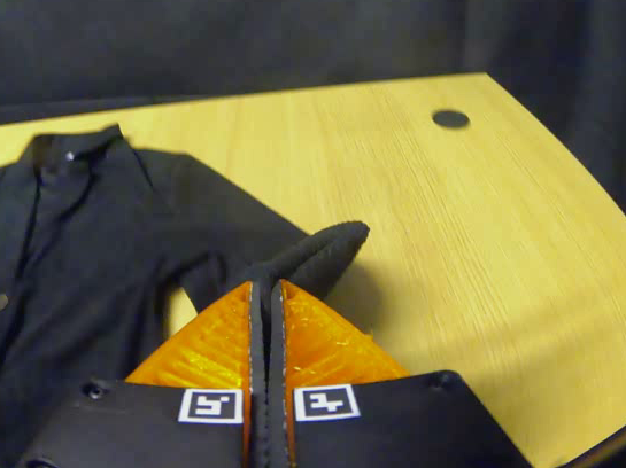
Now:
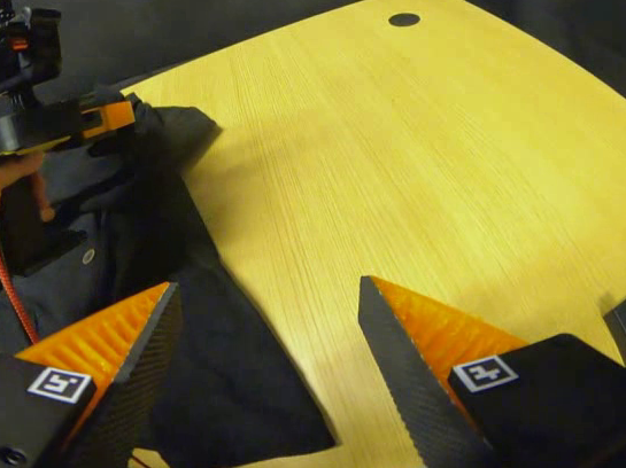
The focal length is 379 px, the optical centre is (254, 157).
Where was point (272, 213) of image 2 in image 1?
hidden
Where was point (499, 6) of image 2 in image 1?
[552, 112]
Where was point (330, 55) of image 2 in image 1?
[344, 137]
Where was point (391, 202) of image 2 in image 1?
hidden
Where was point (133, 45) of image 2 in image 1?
[144, 62]
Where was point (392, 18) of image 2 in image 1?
[433, 105]
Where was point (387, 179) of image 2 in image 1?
hidden
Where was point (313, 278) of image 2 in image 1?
hidden
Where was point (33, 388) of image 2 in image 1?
on the gripper
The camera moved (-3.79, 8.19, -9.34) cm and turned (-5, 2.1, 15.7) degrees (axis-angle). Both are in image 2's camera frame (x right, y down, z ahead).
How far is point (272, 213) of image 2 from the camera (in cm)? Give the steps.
In image 1: hidden, so can't triangulate
Depth ≈ 35.9 cm
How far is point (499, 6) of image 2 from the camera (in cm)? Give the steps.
In image 1: (552, 112)
Lens distortion: too large to triangulate
Depth ≈ 69.8 cm
